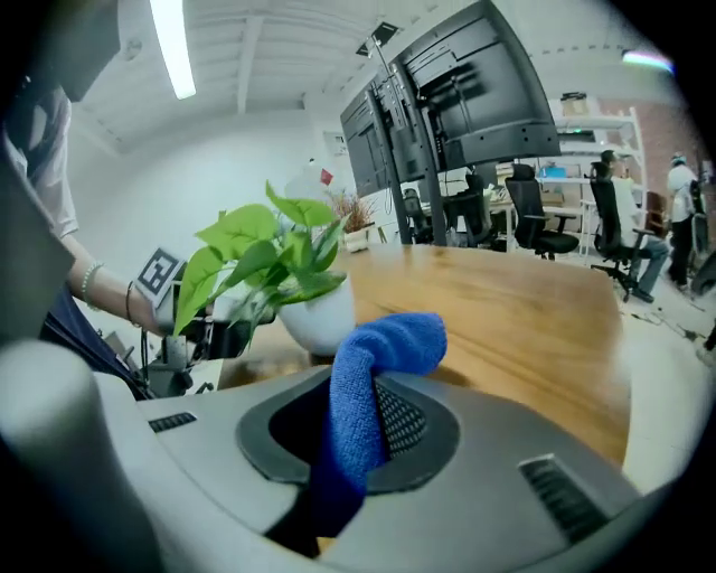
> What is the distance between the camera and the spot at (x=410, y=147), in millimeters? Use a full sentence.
Along the camera's viewing axis, the spot at (x=410, y=147) is 622 mm out.
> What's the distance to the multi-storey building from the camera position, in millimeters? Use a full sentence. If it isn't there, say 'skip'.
skip
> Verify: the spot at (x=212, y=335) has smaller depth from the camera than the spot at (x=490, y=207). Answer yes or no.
yes
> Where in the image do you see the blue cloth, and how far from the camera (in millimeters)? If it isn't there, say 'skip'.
(x=380, y=347), 102 mm
